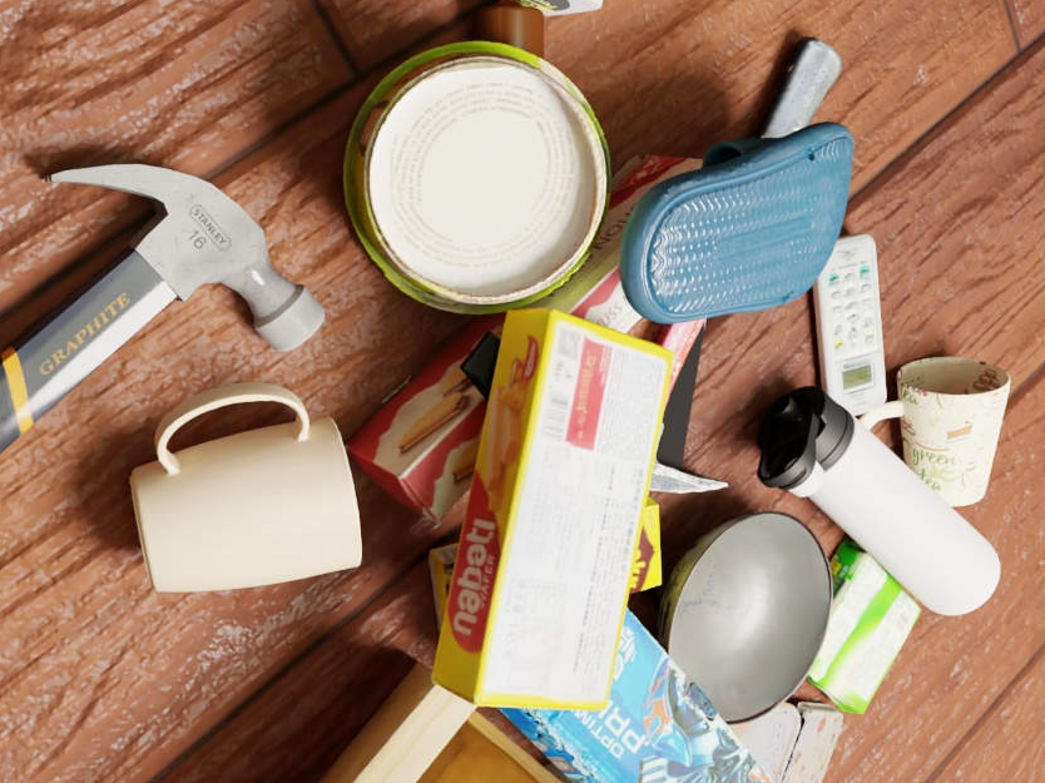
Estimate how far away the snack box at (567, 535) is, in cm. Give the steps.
Edge pixels: (592, 322), (511, 707)
True size across the line of sight ≈ 20.7 cm
Size in pixels = √((592 − 511)² + (707 − 322)²) = 393 px
Focal length ≈ 1150 px
Depth = focal length × true size / size in pixels = 1150 × 20.7 / 393 = 60.6 cm
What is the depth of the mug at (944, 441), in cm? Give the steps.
Edge pixels: (898, 370), (994, 460)
True size across the line of sight ≈ 10.1 cm
Size in pixels = √((994 − 898)² + (460 − 370)²) = 132 px
Depth = focal length × true size / size in pixels = 1150 × 10.1 / 132 = 88.0 cm
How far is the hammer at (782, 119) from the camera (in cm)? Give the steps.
Edge pixels: (802, 41), (671, 494)
True size across the line of sight ≈ 31.5 cm
Size in pixels = √((802 − 671)² + (494 − 41)²) = 472 px
Depth = focal length × true size / size in pixels = 1150 × 31.5 / 472 = 76.7 cm
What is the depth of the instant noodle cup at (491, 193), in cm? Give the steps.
Edge pixels: (476, 39), (476, 314)
True size across the line of sight ≈ 14.2 cm
Size in pixels = 314 − 39 = 275 px
Depth = focal length × true size / size in pixels = 1150 × 14.2 / 275 = 59.4 cm
